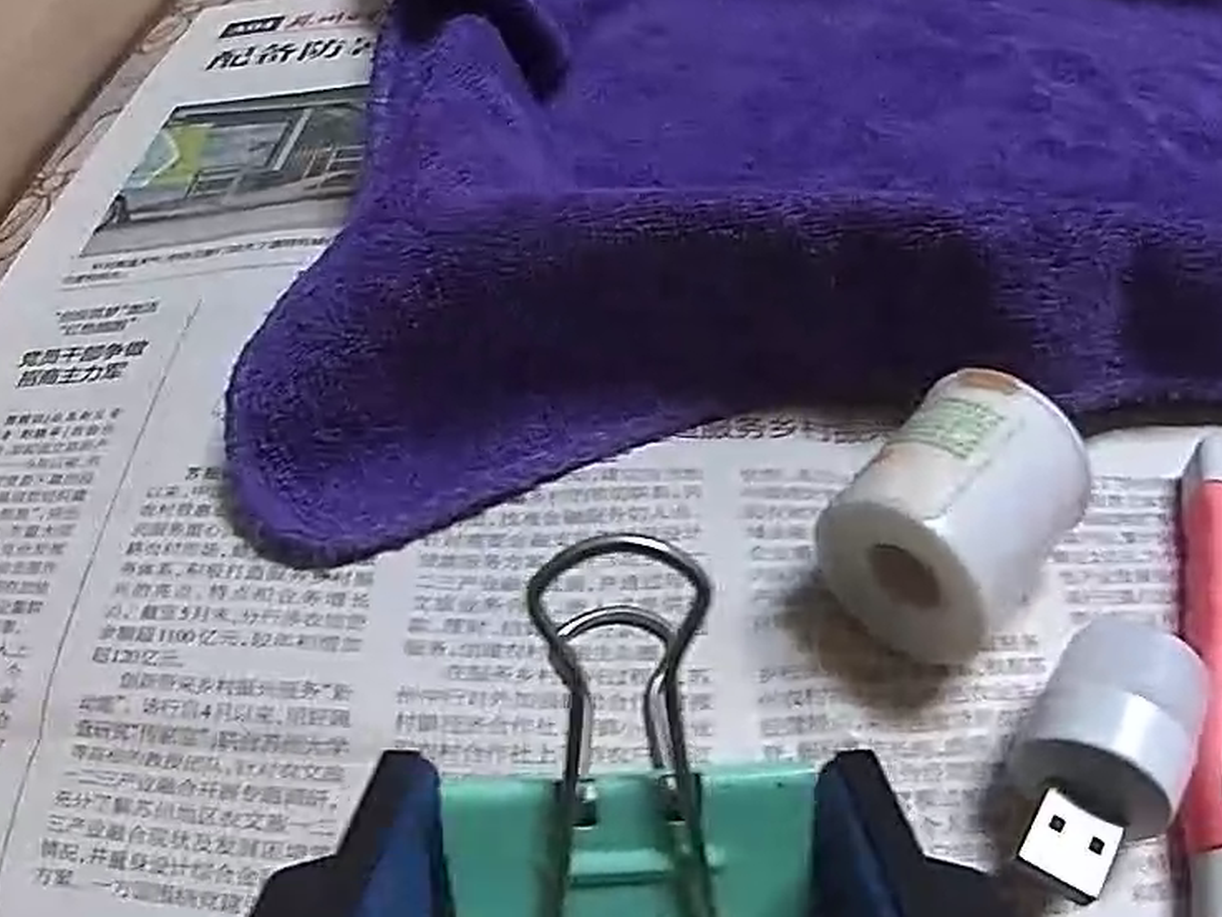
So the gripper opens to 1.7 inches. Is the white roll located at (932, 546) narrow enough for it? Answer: Yep.
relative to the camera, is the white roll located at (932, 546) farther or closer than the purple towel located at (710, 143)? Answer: closer
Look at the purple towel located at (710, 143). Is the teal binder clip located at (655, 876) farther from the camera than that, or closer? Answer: closer
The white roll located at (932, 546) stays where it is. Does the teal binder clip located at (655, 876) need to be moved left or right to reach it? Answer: right
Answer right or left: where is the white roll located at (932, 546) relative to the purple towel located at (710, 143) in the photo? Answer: right
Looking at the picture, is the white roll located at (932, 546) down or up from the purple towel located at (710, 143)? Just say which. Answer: down
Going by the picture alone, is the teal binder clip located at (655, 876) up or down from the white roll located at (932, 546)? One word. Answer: down
